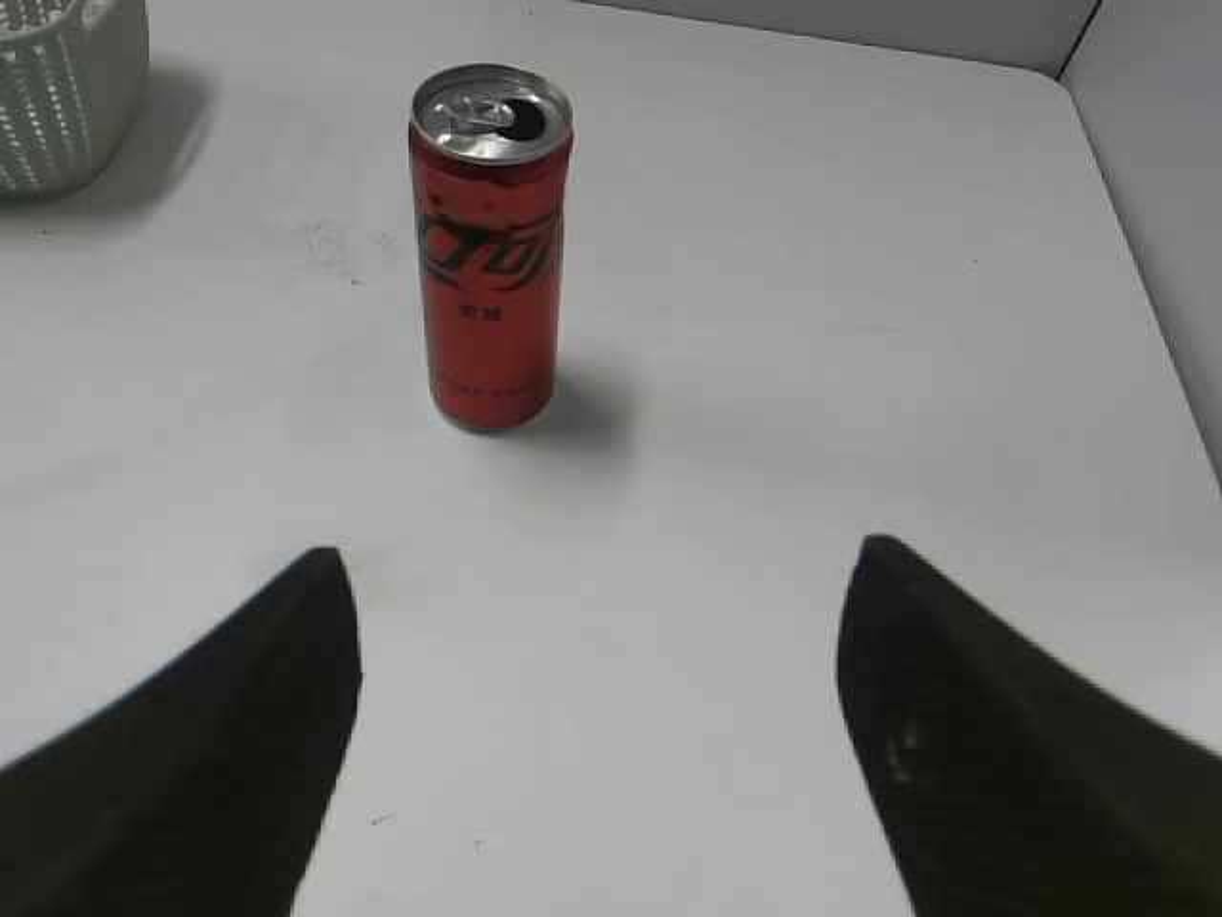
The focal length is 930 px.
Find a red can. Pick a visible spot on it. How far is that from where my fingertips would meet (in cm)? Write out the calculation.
Where the fingertips would meet: at (606, 620), depth ≈ 12.1 cm
Red can: at (489, 247), depth ≈ 31.5 cm
Ahead = object depth - fingertip depth = 31.5 - 12.1 = 19.4 cm
Right of the fingertips ≈ -4.1 cm
Down from the fingertips ≈ -8.5 cm
Total distance = sqrt(ahead^2 + right^2 + down^2) = sqrt(19.4^2 + (-4.1)^2 + (-8.5)^2) = 21.6 cm
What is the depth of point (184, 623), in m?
0.330
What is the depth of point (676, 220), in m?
0.499
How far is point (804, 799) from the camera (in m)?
0.311
